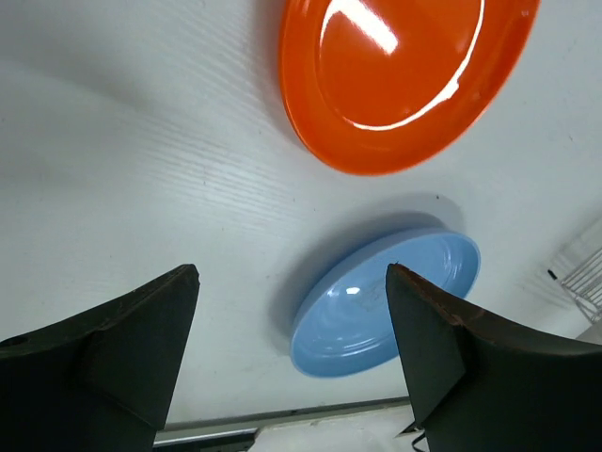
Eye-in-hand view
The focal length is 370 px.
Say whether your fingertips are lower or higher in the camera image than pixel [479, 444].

The fingertips are higher in the camera image.

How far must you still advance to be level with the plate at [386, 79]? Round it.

About 0.11 metres along the axis.

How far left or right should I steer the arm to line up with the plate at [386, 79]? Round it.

About 0.05 metres to the right, I think.

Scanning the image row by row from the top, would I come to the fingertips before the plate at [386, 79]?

No.

